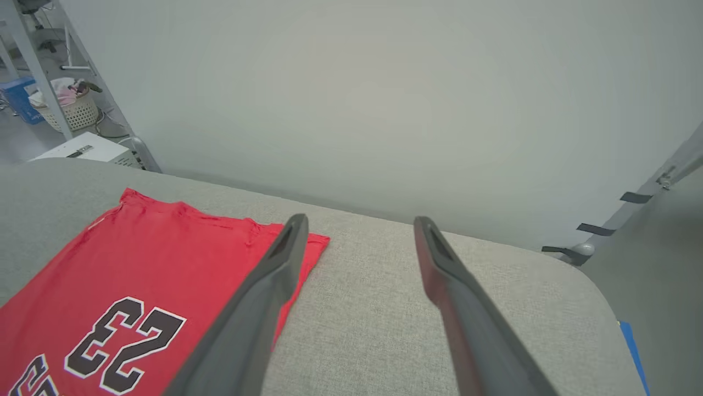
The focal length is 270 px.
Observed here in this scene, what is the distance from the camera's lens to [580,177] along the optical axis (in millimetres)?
447

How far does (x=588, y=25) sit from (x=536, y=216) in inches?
13.35

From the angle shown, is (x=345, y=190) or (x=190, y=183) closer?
(x=190, y=183)

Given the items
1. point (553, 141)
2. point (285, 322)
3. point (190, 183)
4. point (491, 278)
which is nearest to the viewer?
point (285, 322)

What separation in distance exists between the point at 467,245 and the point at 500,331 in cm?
36.6

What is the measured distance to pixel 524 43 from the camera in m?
0.347

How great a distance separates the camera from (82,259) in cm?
34.1

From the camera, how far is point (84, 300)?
301 mm

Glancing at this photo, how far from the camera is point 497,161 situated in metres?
0.476

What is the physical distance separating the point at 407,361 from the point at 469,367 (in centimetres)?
25.0

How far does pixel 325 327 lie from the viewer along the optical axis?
0.294 metres

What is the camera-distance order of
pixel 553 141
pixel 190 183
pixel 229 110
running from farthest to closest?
pixel 229 110 → pixel 190 183 → pixel 553 141

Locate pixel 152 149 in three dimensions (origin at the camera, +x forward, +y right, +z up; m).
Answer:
(0.805, -0.600, 0.144)

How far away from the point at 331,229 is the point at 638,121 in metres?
0.466

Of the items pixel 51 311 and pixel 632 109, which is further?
pixel 632 109

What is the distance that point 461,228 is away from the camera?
1.990 ft

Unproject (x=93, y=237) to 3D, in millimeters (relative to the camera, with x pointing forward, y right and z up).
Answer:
(368, -364, -57)

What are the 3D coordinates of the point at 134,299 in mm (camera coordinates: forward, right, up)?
(305, -251, -119)

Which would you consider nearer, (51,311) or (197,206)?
(51,311)

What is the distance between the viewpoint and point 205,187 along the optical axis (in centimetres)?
47.0

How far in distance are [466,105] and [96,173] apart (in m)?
0.667

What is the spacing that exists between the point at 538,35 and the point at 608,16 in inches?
2.91

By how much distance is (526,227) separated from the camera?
1.816 ft
